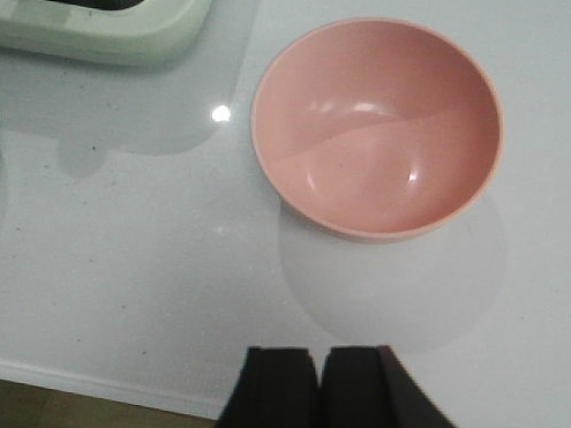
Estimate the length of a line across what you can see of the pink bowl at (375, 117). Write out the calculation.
Actual size ≈ 13.6 cm
Edges: (252, 129), (500, 129)
Apparent size = 500 - 252 = 248 px
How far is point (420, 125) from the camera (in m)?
0.35
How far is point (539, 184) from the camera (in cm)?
35.7
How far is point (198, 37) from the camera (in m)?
0.39
